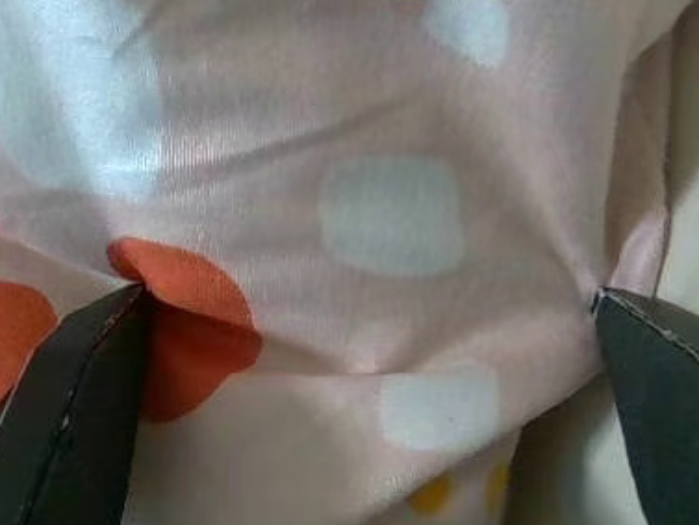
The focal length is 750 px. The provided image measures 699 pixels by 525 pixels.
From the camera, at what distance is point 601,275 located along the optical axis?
4.20 inches

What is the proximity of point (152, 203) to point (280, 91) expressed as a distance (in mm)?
22

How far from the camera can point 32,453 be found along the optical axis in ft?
0.225

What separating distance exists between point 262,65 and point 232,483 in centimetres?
5.2

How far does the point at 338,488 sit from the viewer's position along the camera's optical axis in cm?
10.0

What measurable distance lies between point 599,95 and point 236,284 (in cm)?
5.1

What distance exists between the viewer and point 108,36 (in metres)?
0.077

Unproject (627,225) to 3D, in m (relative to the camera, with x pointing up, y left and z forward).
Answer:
(0.005, -0.037, 0.102)

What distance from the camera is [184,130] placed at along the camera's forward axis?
3.59 inches

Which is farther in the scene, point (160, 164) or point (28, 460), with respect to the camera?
point (160, 164)

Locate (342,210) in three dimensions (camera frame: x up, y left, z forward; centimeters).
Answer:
(0.7, 0.1, 9.9)

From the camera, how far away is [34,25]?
0.077m

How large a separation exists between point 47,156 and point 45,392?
0.029m

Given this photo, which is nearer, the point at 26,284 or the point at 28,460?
the point at 28,460

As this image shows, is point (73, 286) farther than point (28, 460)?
Yes

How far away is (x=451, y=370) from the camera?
0.106 m

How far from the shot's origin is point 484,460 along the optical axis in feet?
0.355

